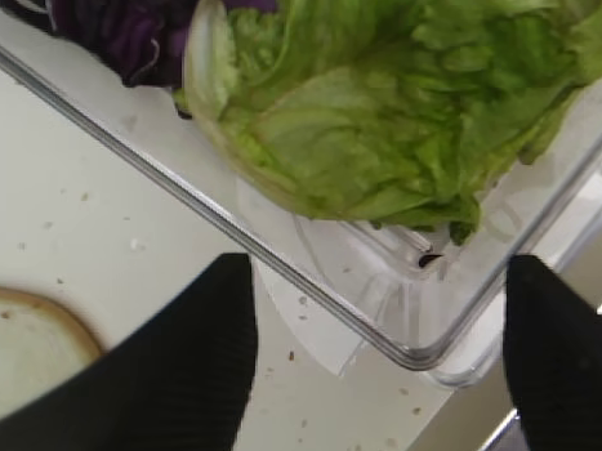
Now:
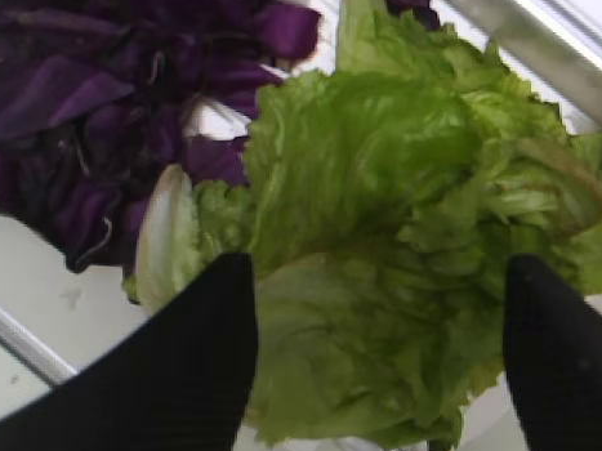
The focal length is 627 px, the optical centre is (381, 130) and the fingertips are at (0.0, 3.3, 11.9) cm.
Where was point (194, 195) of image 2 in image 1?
[229, 19]
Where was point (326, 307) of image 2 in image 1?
[353, 111]
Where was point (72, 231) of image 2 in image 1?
[125, 55]
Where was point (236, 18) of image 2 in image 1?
out of view
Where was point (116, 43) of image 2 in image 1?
out of view
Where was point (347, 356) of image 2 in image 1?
[374, 153]
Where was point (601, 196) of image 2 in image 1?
out of view
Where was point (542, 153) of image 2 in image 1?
out of view
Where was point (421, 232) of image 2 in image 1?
[433, 29]
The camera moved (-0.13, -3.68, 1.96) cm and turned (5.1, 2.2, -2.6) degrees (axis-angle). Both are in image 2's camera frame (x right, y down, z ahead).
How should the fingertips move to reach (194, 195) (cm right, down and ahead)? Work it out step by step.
Match in image 1: (229, 19)
Lens distortion: small
Without the rotation = (229, 19) rotated by (-5.1, -2.2, 2.6) degrees = (209, 68)
Parallax in y = 68 − 195 = -127 px
Pixels from centre = 68 − 130 = -62 px
Depth = (focal length × move down − pixels from centre × move ahead) / parallax = (627 × (-3.68) − (-62) × 1.96) / (-127) = (-2307.36 − (-121.52)) / (-127) = -2185.84 / (-127) = 17.2 cm
Right of the camera = (x − centre x) × depth / focal length = (194 − 381) × 17.2 / 627 = -5.1 cm
Down from the camera = (y − centre y) × depth / focal length = (195 − 130) × 17.2 / 627 = 1.8 cm
Offset = (right, down, depth) − fingertips = (-5.1, 1.8, 17.2) − (0.0, 3.3, 11.9) = (-5.1, -1.5, 5.3) cm
Would closing now pinch that exact spot? no
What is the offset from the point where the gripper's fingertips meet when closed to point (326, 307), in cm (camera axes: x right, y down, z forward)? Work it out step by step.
Match in image 1: (353, 111)
Lens distortion: small
Without the rotation = (353, 111) rotated by (-5.1, -2.2, 2.6) degrees = (328, 165)
Parallax in y = 165 − 307 = -142 px
Pixels from centre = 165 − 130 = 35 px
Depth = (focal length × move down − pixels from centre × move ahead) / parallax = (627 × (-3.68) − 35 × 1.96) / (-142) = (-2307.36 − 68.6) / (-142) = -2375.96 / (-142) = 16.7 cm
Right of the camera = (x − centre x) × depth / focal length = (326 − 381) × 16.7 / 627 = -1.5 cm
Down from the camera = (y − centre y) × depth / focal length = (307 − 130) × 16.7 / 627 = 4.7 cm
Offset = (right, down, depth) − fingertips = (-1.5, 4.7, 16.7) − (0.0, 3.3, 11.9) = (-1.5, 1.4, 4.8) cm
Would closing now pinch that exact spot? no
